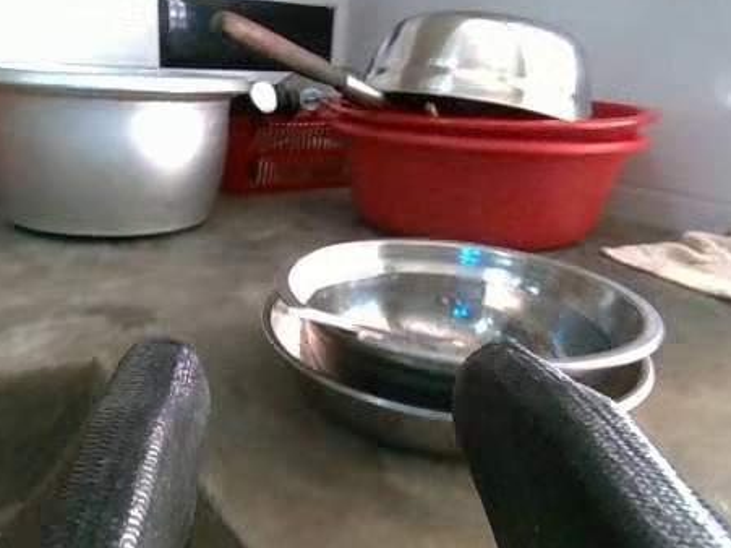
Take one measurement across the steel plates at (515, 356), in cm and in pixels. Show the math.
Real size ≈ 15.6 cm
Opposite edges: (265, 327), (653, 372)
Apparent size = √((653 − 265)² + (372 − 327)²) = 391 px
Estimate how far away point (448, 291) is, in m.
0.336
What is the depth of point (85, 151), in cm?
47.3
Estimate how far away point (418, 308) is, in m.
0.335
